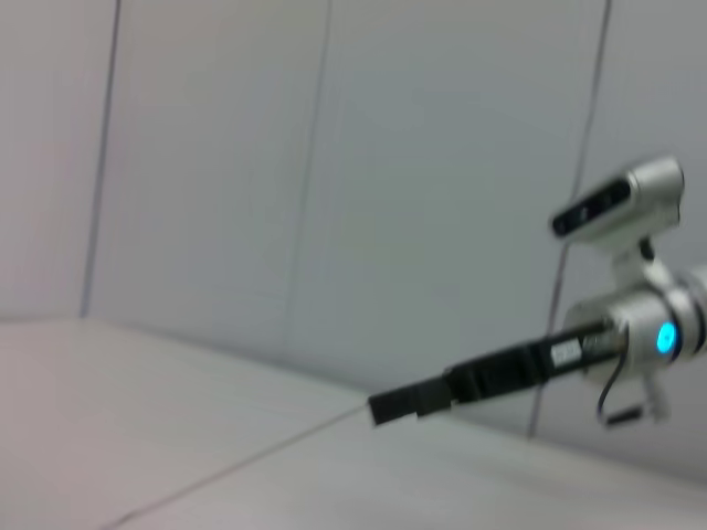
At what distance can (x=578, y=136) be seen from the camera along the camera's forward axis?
0.834 meters

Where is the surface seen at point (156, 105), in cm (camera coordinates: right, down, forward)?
(-30.7, -26.5, 109.7)

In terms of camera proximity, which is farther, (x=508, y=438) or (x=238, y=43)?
(x=238, y=43)

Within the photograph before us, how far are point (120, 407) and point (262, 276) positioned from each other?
0.335 meters

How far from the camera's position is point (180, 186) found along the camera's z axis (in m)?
1.081

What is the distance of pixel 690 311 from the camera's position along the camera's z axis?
50.6cm

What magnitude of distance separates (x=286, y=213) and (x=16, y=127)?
16.55 inches

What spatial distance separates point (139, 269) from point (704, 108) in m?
0.841

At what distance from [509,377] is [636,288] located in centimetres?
13.8

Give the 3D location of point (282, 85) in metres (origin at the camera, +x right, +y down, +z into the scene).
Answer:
(-0.095, -0.274, 1.007)

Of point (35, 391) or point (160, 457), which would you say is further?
point (35, 391)

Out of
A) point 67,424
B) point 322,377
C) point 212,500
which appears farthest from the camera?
point 322,377

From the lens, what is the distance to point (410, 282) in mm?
929

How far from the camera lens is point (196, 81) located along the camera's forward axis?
3.503 feet

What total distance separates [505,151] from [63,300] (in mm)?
744

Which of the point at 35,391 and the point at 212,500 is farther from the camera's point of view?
the point at 35,391

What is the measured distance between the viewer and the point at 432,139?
2.993 ft

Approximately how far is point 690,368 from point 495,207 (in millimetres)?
298

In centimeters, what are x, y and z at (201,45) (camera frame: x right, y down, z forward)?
(-22.6, -35.0, 106.2)

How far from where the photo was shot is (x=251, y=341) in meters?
1.035

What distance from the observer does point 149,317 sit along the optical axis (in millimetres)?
1106

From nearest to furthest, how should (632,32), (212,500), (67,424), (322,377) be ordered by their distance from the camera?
1. (212,500)
2. (67,424)
3. (632,32)
4. (322,377)

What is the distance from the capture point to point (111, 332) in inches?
41.94
